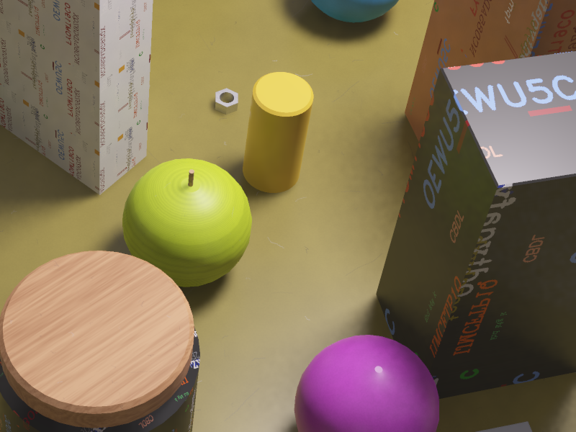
Which is closer to where the photo was taken from, pixel [418, 299] or the nut near [227, 96]?

pixel [418, 299]

Tell me if the cylinder near [277, 131] is beyond 100cm from the camera.

nope

Which is nearer to us in this shot, pixel [574, 218] or pixel [236, 162]?

pixel [574, 218]

Give the depth of the jar near [97, 348] relative to the camera.

52.4cm

Which is farther out, pixel [18, 124] or pixel [117, 430]?

pixel [18, 124]

